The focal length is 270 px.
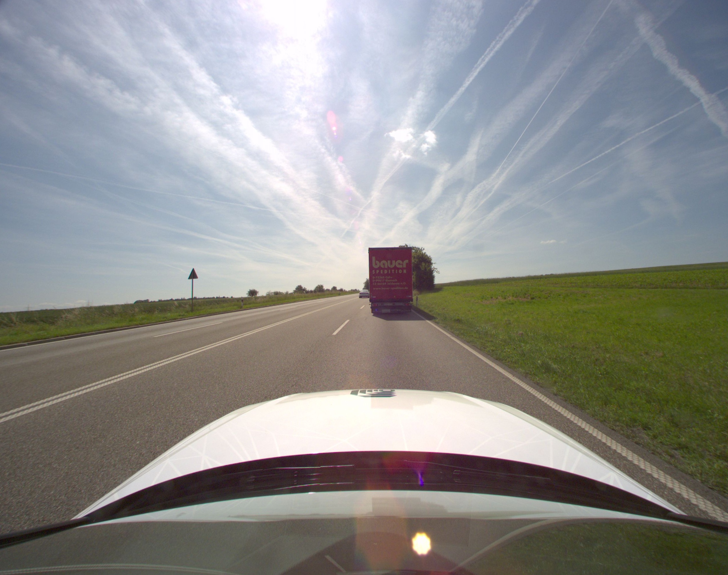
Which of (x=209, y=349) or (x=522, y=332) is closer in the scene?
(x=209, y=349)

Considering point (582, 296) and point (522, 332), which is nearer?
point (522, 332)

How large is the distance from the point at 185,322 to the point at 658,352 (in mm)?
18301

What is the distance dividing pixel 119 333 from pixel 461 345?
1324 cm

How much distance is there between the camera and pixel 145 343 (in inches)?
327

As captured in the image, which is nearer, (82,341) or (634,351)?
(634,351)

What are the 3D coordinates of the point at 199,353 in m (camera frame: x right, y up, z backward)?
(-4.15, -1.64, -6.66)

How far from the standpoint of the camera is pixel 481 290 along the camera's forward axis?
34194 millimetres

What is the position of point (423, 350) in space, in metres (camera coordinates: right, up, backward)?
(1.34, -1.57, -6.71)

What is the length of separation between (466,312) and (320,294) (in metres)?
44.5

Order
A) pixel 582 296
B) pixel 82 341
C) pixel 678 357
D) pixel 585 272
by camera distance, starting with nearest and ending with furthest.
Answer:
pixel 678 357 < pixel 82 341 < pixel 582 296 < pixel 585 272

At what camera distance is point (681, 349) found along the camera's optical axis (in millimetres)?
6072

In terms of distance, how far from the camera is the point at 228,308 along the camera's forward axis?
22234 mm

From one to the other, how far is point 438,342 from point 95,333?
13.1 m

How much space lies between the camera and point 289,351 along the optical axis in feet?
22.0

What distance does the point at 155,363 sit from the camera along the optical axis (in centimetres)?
587

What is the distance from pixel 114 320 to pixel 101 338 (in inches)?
189

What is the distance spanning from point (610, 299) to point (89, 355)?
90.1ft

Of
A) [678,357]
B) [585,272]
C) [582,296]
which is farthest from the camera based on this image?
[585,272]

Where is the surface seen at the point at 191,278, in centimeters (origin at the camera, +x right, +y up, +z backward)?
(-1198, 45, -1834)

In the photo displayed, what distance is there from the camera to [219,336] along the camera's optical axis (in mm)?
9331

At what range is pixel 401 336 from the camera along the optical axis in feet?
28.1

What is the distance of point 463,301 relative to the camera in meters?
25.4
